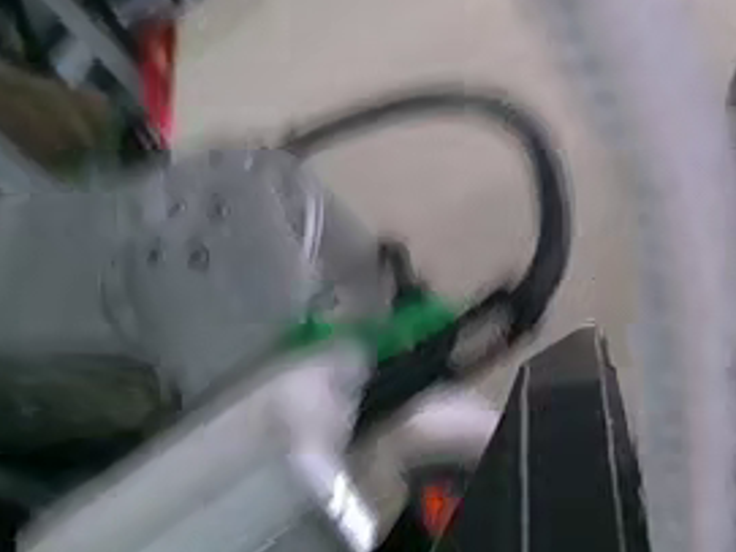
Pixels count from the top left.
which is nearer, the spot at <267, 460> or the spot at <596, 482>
the spot at <596, 482>
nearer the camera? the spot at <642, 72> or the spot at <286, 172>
the spot at <642, 72>
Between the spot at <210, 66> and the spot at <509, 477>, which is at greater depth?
the spot at <210, 66>
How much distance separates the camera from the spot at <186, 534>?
approximately 17.0 cm
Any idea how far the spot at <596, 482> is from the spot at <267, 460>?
approximately 10.4 cm
